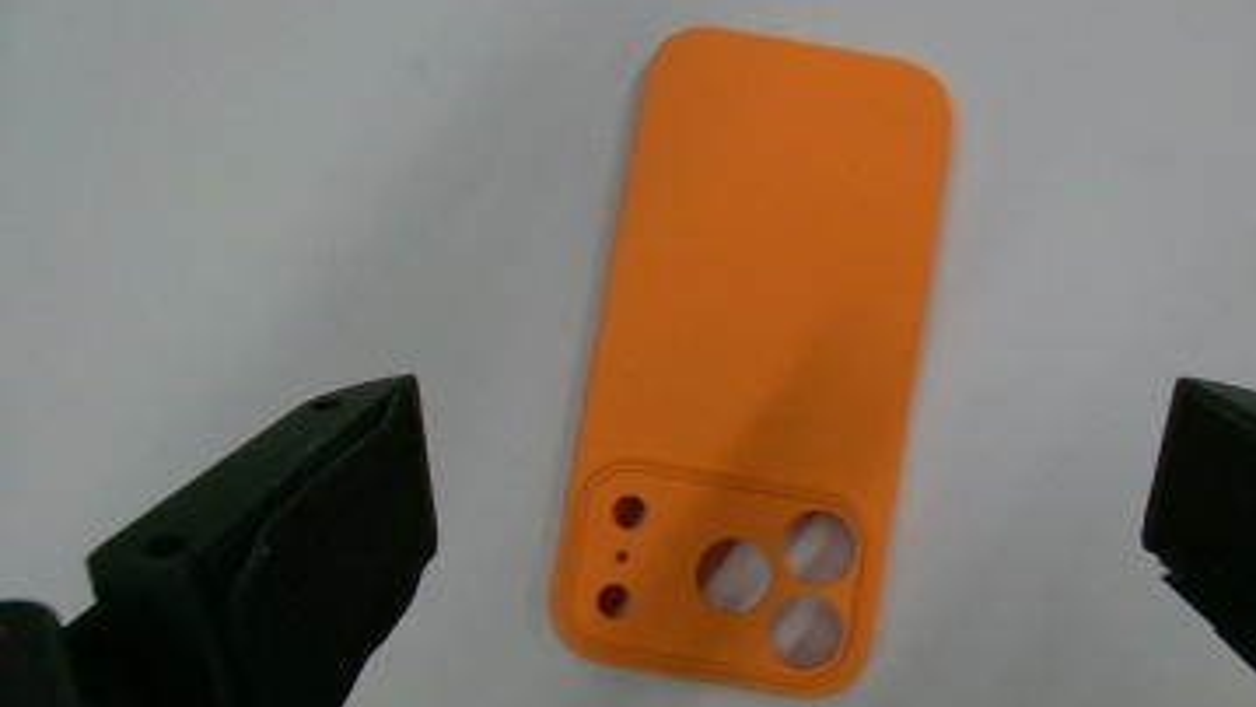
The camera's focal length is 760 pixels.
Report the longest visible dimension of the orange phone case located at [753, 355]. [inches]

5.9

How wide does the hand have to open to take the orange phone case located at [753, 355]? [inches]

2.9

